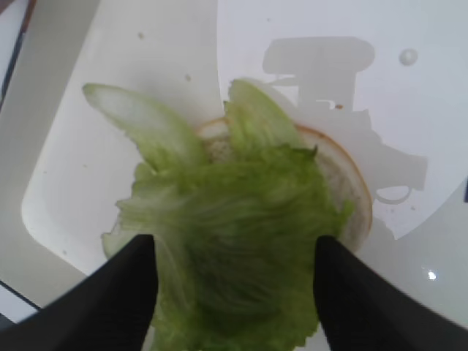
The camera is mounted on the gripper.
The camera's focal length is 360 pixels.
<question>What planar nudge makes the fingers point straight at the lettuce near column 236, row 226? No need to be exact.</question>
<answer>right 0 centimetres and up 1 centimetre</answer>
